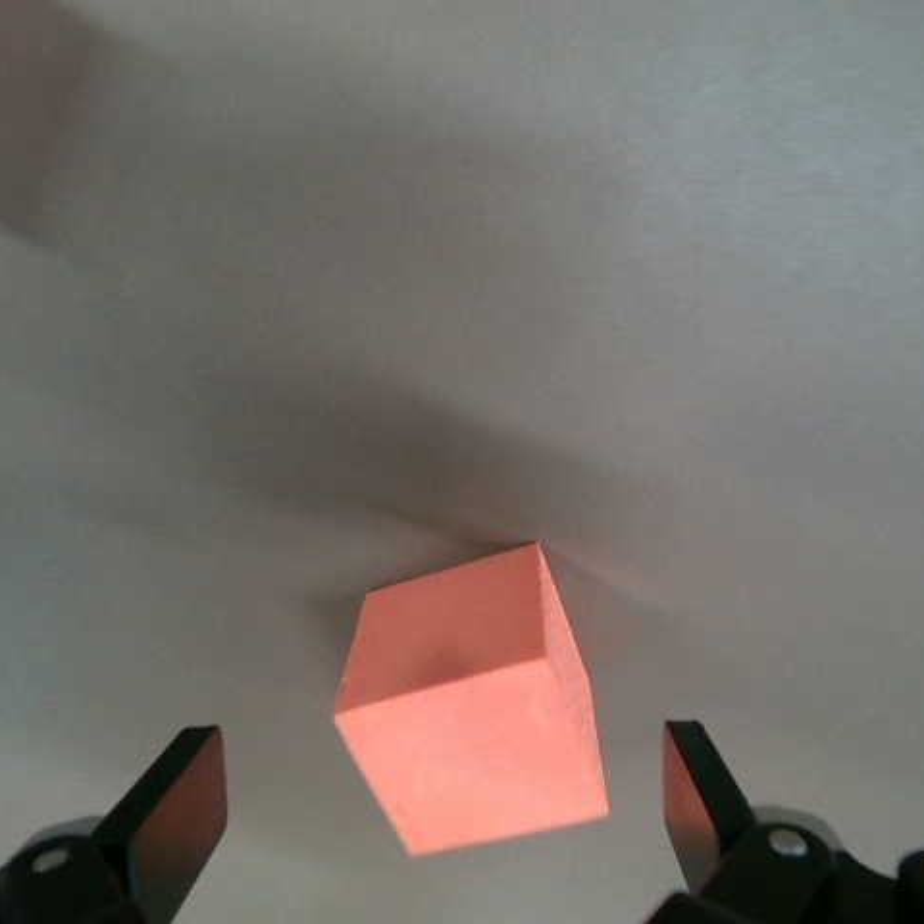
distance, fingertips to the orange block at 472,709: 34 mm
